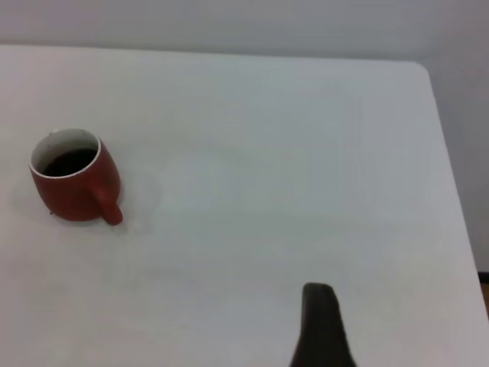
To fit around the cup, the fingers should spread 4 in.
